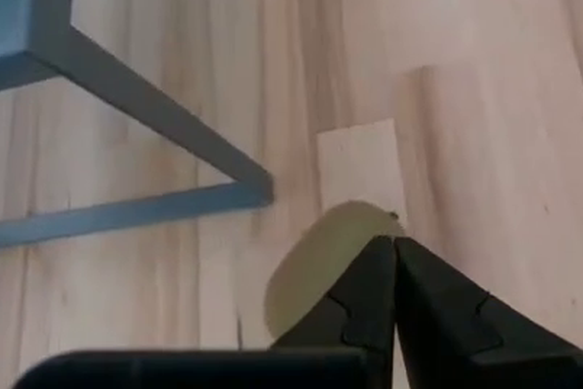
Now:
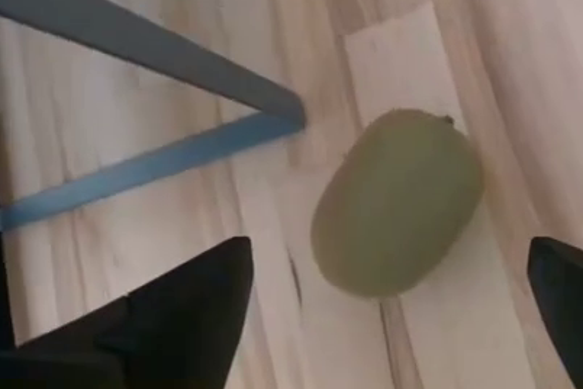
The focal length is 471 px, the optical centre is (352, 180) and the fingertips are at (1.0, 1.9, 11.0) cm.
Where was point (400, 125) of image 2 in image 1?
[354, 215]
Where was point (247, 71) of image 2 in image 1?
[229, 145]
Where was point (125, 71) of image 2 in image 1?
[116, 122]
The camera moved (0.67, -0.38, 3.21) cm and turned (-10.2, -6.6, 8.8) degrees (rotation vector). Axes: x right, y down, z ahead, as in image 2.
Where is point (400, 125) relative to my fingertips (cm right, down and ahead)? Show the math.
Same point in image 1: (354, 215)
Lens distortion: small
Without the rotation = (354, 215) rotated by (10.2, 6.6, -8.8) degrees = (407, 126)
Parallax in x = 407 - 400 = 7 px, too small to triangulate
Depth by eye ≈ 16.1 cm
Right of the camera = (x - centre x) * depth / focal length = (400 - 352) * 16.1 / 471 = 1.6 cm
Down from the camera = (y - centre y) * depth / focal length = (125 - 180) * 16.1 / 471 = -1.9 cm
Offset = (right, down, depth) - fingertips = (1.6, -1.9, 16.1) - (1.0, 1.9, 11.0) = (0.6, -3.8, 5.1) cm
If I closed now, would that point be between the fingertips? no
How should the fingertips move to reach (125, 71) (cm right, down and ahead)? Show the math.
Same point in image 1: (116, 122)
Lens distortion: small
Without the rotation = (116, 122) rotated by (10.2, 6.6, -8.8) degrees = (162, 72)
Parallax in x = 162 - 125 = 37 px
Pixels from centre = 162 - 352 = -190 px
Depth = (focal length * move right - pixels from centre * move ahead) / parallax = (471 * 0.67 - (-190) * 3.21) / 37 = (315.57 - (-609.9)) / 37 = 925.47 / 37 = 25.0 cm
Right of the camera = (x - centre x) * depth / focal length = (125 - 352) * 25.0 / 471 = -12.0 cm
Down from the camera = (y - centre y) * depth / focal length = (71 - 180) * 25.0 / 471 = -5.8 cm
Offset = (right, down, depth) - fingertips = (-12.0, -5.8, 25.0) - (1.0, 1.9, 11.0) = (-13.0, -7.7, 14.0) cm
If I closed now, would that point be between the fingertips? no
